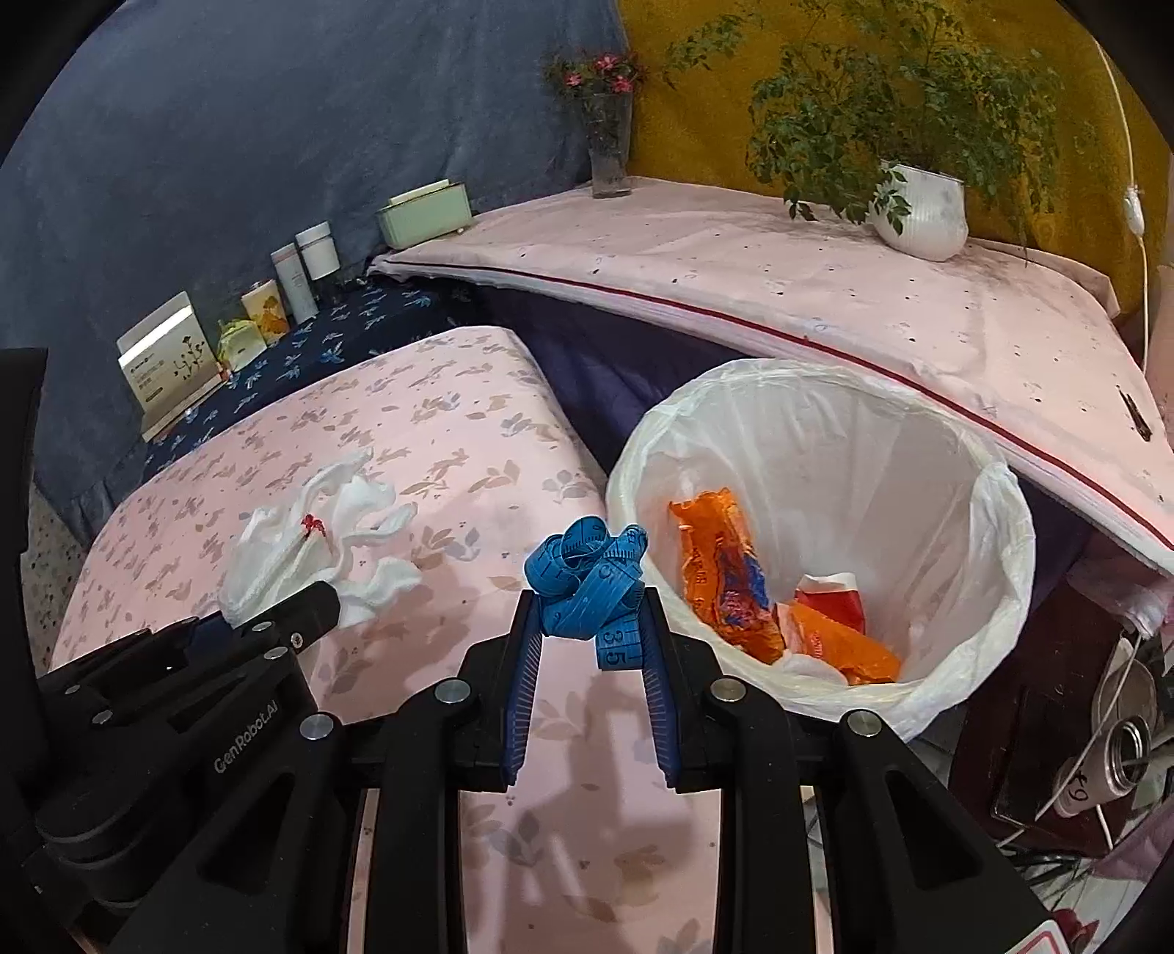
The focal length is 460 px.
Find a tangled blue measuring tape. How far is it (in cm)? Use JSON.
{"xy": [585, 574], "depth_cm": 11.1}
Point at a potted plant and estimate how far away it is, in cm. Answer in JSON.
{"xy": [845, 147], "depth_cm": 41.1}
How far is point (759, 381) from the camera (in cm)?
30.3
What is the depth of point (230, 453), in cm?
37.8
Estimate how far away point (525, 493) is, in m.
0.262
